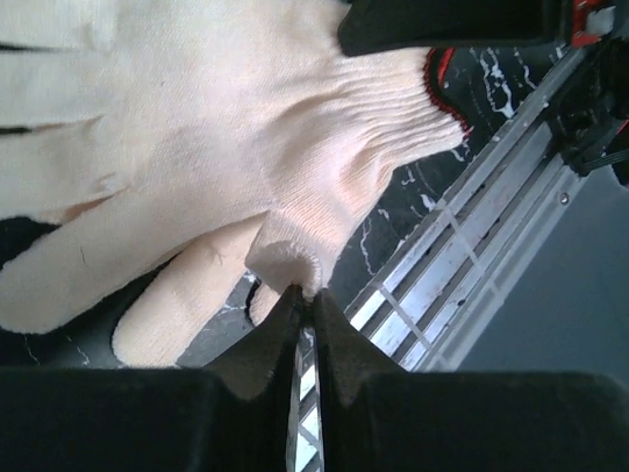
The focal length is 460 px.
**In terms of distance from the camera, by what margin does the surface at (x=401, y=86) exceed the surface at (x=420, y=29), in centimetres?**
3.2 centimetres

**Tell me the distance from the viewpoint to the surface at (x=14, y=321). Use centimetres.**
16.4 centimetres

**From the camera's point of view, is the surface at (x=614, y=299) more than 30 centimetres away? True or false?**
True

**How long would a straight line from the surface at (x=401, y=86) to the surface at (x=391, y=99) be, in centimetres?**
0.8 centimetres

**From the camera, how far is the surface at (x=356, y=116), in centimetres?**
20.0 centimetres

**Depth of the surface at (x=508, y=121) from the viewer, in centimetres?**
32.9 centimetres

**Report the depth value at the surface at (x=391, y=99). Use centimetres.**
20.6 centimetres

